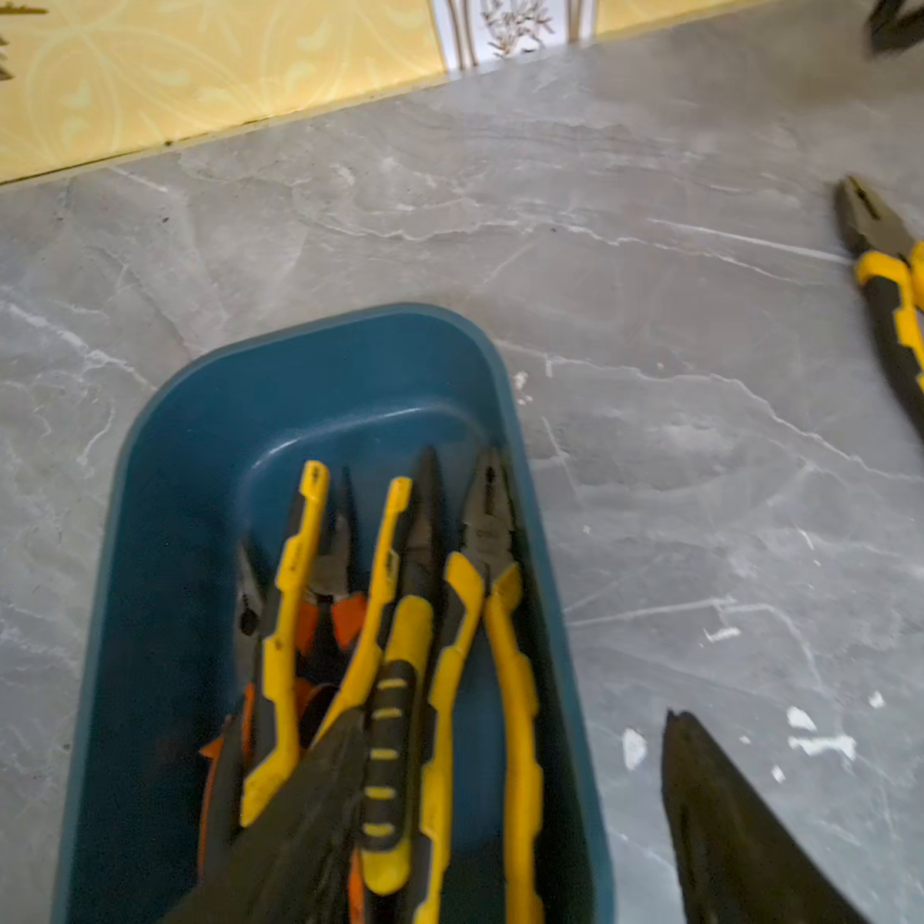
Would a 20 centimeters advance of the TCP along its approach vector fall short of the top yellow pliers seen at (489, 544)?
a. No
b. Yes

a.

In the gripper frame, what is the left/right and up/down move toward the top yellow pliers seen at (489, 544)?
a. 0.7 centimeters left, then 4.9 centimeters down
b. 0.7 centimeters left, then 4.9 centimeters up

a.

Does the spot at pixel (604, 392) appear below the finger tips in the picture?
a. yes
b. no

b.

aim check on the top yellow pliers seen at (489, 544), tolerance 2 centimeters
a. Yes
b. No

b.

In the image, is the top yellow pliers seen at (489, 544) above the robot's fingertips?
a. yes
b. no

a.

